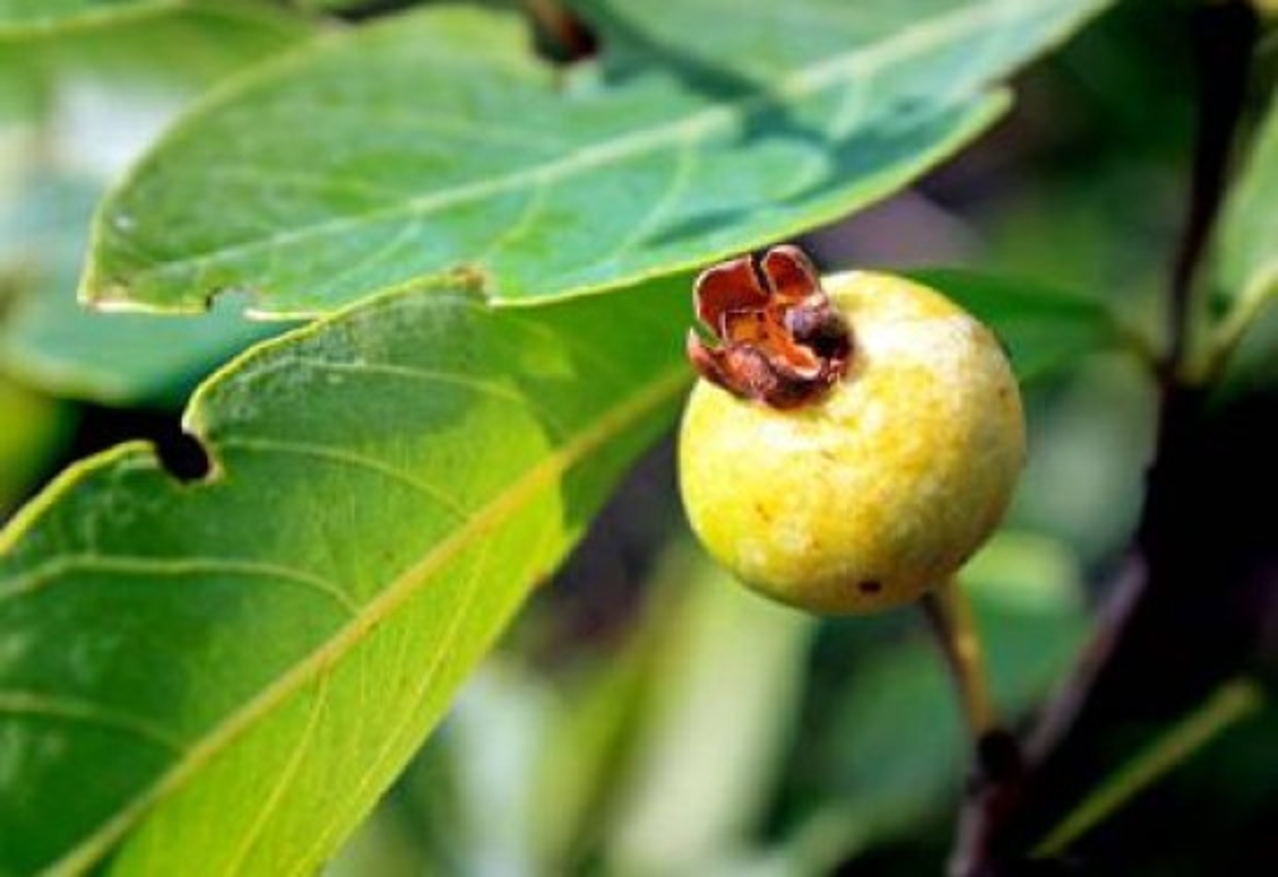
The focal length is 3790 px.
What's the camera depth reading for the brown calyx at 770,330? Answer in centimetres.
Answer: About 32.9 centimeters.
What's the camera depth reading for the yellow fruit at 859,458? Answer in centimetres.
Answer: About 32.1 centimeters.
What's the camera depth reading for the fruit stem at 961,654? Answer in centimetres.
Answer: About 39.1 centimeters.
how wide the brown calyx at 770,330 is? Answer in centimetres.
Answer: About 1.5 centimeters.
Teleop here, how wide is the yellow fruit at 859,458 so I can set the jaws? Answer in centimetres.
Answer: About 3.0 centimeters.
How much distance lies between the yellow fruit at 859,458 and the brown calyx at 770,330, point to point? Answer in centimetres.
Answer: About 1.6 centimeters.
